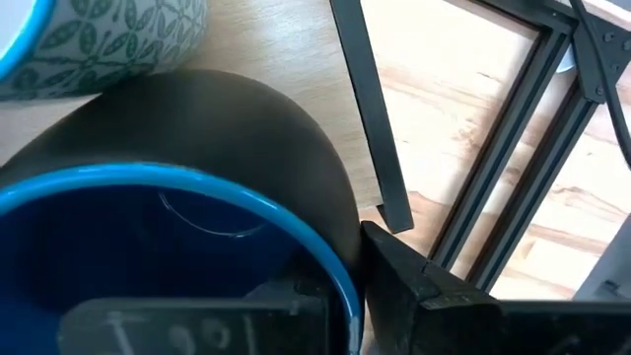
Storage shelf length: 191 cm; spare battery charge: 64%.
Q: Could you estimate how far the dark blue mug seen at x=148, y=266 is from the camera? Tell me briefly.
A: 5 inches, roughly.
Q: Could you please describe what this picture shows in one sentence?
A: A black gripper is at the rim of a dark container with a blue interior, beside a leaf-patterned cup and some black metal frame bars on a light wooden surface.
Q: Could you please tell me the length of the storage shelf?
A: The storage shelf is 191 cm long.
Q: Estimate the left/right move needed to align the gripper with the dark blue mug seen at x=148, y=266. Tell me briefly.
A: Roughly 3 inches left for the dark blue mug seen at x=148, y=266.
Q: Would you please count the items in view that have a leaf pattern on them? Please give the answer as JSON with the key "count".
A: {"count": 1}
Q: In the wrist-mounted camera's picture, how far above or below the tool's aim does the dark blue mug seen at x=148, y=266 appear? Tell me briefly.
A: Go 1 inch down.
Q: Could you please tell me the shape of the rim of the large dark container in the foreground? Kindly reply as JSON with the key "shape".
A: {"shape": "round"}
